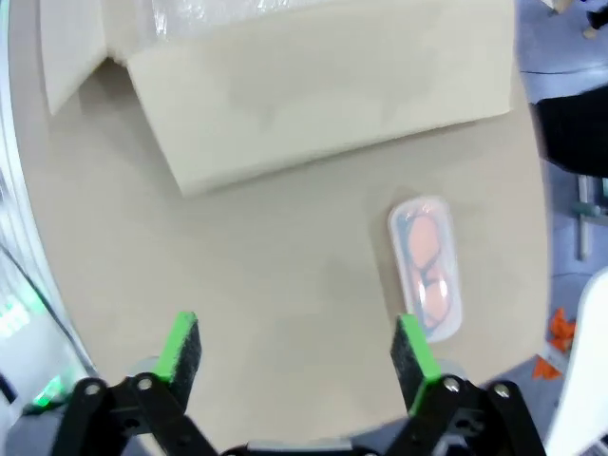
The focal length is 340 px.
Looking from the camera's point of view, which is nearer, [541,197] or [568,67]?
[541,197]

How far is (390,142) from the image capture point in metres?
0.325

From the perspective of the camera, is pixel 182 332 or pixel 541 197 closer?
pixel 182 332

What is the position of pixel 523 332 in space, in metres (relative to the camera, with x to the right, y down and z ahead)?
(0.308, 0.137, 0.402)

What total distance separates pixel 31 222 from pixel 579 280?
220.6 centimetres

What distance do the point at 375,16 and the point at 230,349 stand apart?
0.347 meters

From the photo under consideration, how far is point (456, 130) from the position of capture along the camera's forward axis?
32.9 centimetres

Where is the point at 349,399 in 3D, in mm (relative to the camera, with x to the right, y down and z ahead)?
(55, 204, 392)

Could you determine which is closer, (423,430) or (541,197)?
(423,430)

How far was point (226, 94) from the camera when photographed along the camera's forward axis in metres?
0.233

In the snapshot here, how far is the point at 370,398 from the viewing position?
395 mm

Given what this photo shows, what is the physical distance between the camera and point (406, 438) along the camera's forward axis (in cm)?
7.2

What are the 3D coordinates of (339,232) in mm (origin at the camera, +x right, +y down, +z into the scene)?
(35, -2, 339)

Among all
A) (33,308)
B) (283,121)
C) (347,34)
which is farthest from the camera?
(33,308)

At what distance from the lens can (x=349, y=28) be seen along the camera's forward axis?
0.220 meters

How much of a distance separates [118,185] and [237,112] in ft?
0.506

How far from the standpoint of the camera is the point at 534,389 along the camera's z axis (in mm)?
1541

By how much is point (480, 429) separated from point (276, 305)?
0.912 feet

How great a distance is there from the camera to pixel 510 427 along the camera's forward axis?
70mm

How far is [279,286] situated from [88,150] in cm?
24.3

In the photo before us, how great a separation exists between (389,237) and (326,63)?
0.612ft

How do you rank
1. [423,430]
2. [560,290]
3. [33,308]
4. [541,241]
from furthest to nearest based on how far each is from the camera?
[560,290] > [33,308] > [541,241] > [423,430]

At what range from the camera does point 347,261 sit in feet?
1.140
